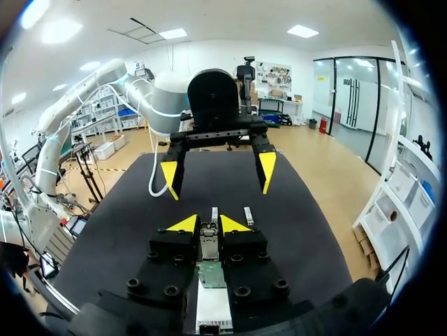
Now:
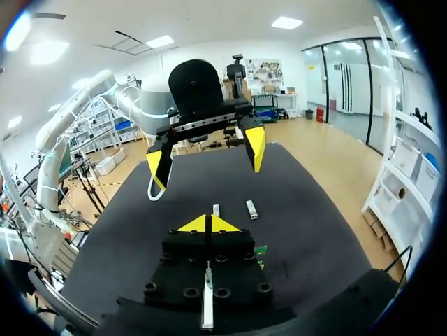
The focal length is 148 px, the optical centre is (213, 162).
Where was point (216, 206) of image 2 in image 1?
[215, 209]
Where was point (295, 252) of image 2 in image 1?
[285, 261]
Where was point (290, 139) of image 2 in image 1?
[290, 147]
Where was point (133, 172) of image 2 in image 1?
[133, 164]
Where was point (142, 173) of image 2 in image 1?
[142, 166]
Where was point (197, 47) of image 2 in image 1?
[209, 44]
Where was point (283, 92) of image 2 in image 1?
[289, 98]
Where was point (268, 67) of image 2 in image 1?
[278, 72]
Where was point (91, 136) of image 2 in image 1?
[94, 119]
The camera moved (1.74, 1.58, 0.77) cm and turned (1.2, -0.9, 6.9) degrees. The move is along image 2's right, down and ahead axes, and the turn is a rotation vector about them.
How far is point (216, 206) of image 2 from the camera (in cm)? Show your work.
Same point in image 1: (215, 209)
Lens distortion: small
Without the rotation = (215, 209) rotated by (-1.2, 0.9, -6.9) degrees = (223, 212)
Disparity in x = 223 - 216 = 7 px, too small to triangulate
Depth: about 35.4 cm
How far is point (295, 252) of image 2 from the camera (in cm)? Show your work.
Same point in image 1: (285, 261)
Lens distortion: too large to triangulate
Depth: about 20.6 cm
